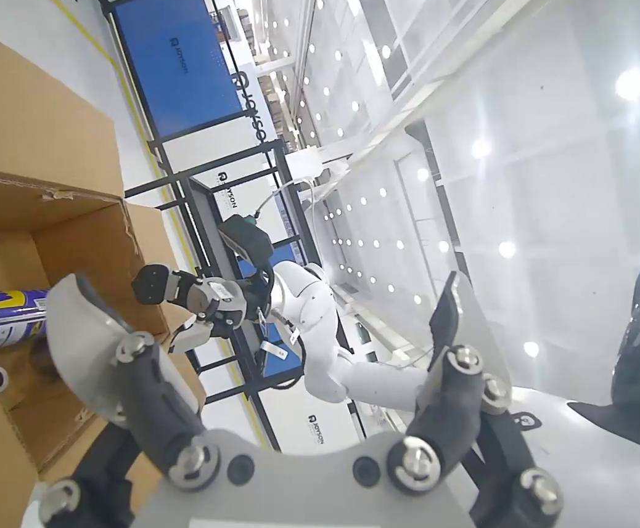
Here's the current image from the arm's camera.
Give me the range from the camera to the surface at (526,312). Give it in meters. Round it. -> about 4.23 meters
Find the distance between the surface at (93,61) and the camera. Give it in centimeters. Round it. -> about 220 centimeters
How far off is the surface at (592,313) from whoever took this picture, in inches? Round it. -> about 137 inches
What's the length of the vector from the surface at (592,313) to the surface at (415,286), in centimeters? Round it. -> about 296 centimeters
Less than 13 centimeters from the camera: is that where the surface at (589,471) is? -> no
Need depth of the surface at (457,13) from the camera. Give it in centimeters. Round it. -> about 338 centimeters
